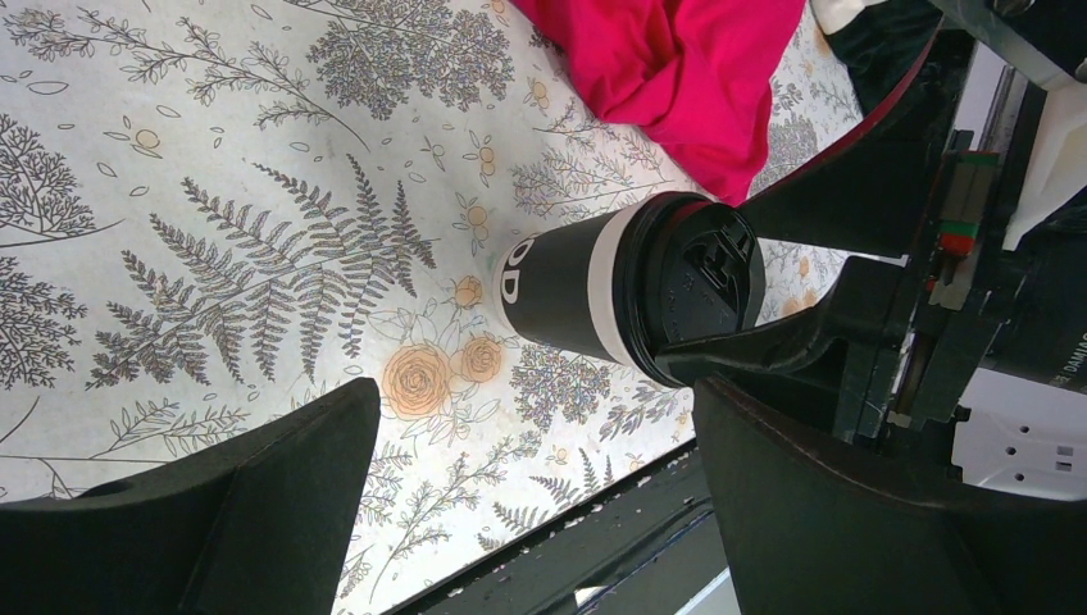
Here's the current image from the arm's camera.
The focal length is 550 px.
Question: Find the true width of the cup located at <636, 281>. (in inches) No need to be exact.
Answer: About 3 in

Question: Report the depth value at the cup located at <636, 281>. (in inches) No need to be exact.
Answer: About 9 in

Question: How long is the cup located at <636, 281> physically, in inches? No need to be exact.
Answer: About 5 in

